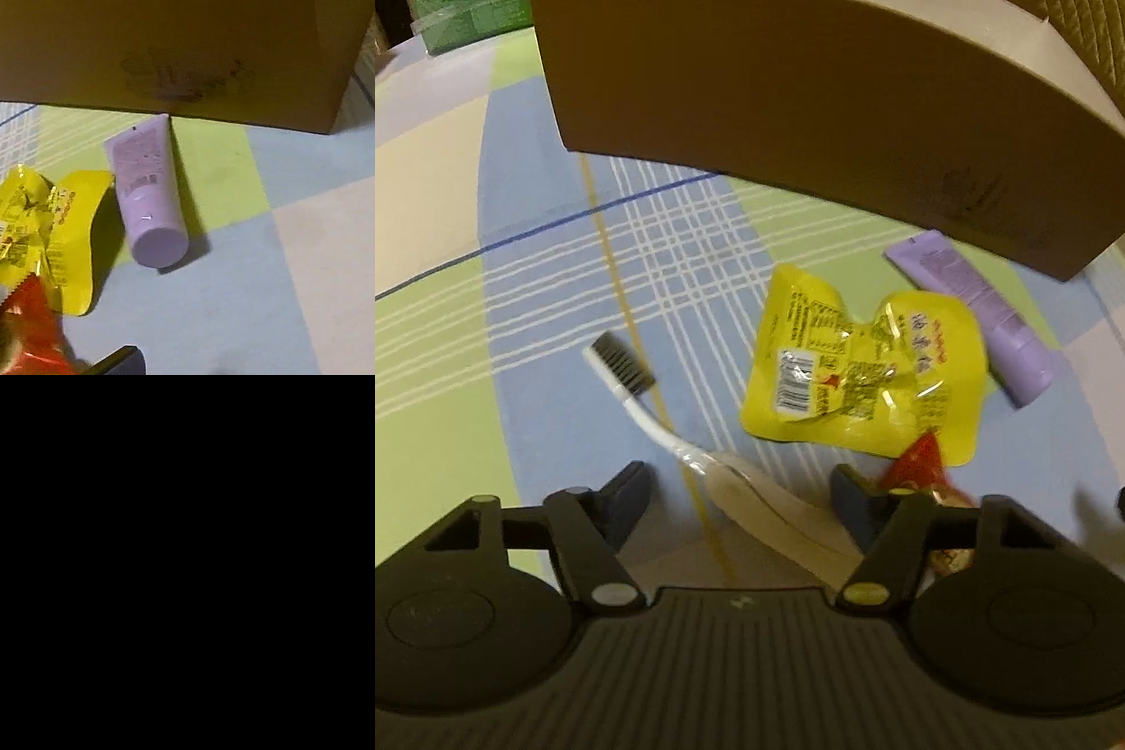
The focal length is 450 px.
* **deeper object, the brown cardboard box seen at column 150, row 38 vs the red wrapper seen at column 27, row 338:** The brown cardboard box.
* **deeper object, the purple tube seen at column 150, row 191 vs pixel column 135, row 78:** Pixel column 135, row 78.
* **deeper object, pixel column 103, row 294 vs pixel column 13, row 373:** Pixel column 103, row 294.
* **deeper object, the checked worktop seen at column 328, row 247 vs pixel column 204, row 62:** Pixel column 204, row 62.
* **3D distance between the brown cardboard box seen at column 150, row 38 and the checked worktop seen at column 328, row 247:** 145mm.
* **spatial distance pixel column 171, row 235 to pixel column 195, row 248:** 23mm.
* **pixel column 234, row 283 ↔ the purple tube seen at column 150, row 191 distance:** 62mm.
